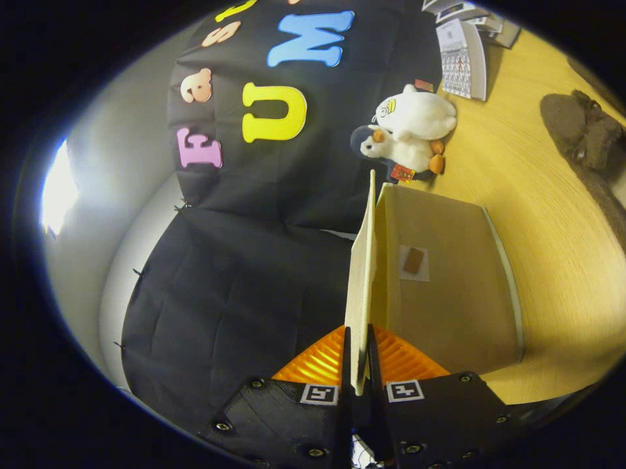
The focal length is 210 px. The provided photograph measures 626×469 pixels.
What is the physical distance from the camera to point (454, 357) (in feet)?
0.438

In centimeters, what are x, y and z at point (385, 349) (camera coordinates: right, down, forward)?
(3.8, 7.5, 9.9)

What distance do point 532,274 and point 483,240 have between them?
0.091 m

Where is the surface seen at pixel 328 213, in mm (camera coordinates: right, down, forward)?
(80, -126, 1102)

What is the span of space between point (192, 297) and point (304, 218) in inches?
30.84

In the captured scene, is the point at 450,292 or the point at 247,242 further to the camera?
the point at 247,242

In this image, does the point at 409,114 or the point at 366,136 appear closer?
the point at 409,114

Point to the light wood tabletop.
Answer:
(546, 215)

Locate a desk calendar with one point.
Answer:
(463, 58)

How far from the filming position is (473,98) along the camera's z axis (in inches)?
9.84

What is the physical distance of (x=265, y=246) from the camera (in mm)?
1099

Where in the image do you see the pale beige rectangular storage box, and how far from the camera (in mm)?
(448,280), 184 mm

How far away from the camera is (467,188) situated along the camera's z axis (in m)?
0.315

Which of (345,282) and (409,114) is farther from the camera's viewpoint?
(345,282)

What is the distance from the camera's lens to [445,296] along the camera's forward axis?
6.84 inches

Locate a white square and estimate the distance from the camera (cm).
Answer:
[413,260], 19.7 cm

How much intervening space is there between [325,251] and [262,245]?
330 millimetres

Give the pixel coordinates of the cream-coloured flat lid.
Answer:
(360, 280)

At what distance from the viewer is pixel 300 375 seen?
0.261 ft

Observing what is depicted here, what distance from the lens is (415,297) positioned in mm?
174

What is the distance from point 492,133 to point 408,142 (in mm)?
207

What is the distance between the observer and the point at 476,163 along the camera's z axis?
11.03 inches
